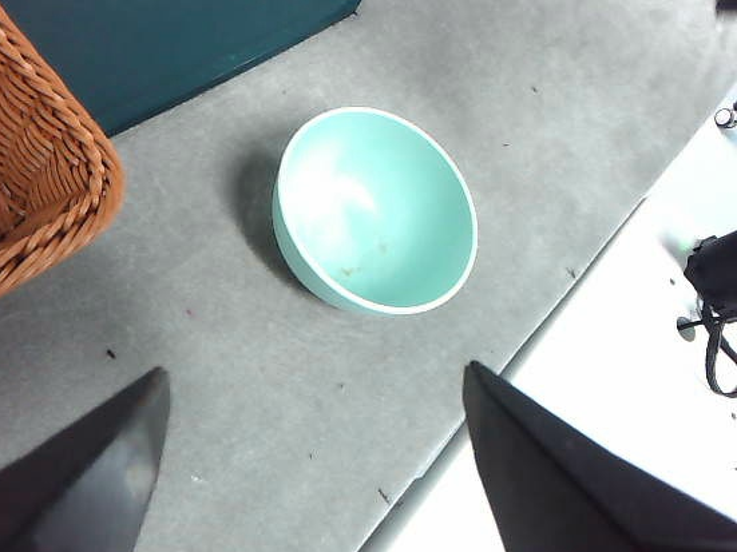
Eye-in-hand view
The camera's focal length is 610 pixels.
- how far do the fingers have to go forward to get to the wicker basket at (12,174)
(in inches) Roughly is fine. Write numbers in words.
- seven inches
- How far to the left or right of where the gripper is pointing is the wicker basket, in inches? Roughly is fine. Write numbers in words.
- six inches left
